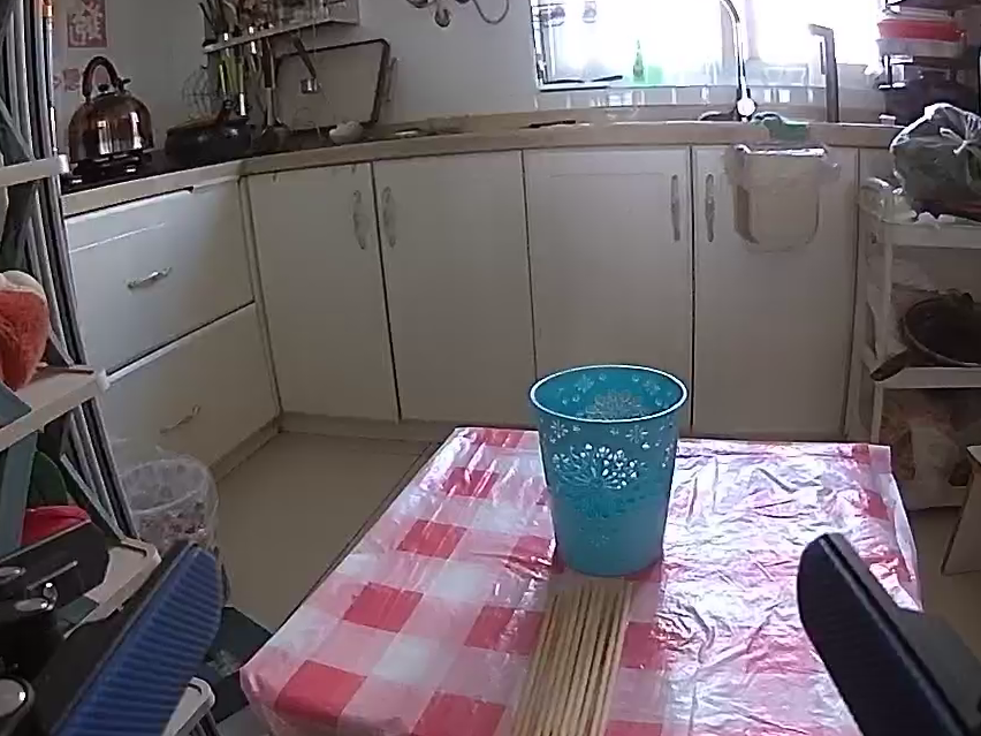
Q1. Which way does the kettle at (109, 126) travel if it's shoved outward, away from the photo's middle, right or left?
a: left b: right
A1. a

Q2. If this image were split down the middle into two tiles, which tile would hold the kettle, right or left?
a: left b: right
A2. a

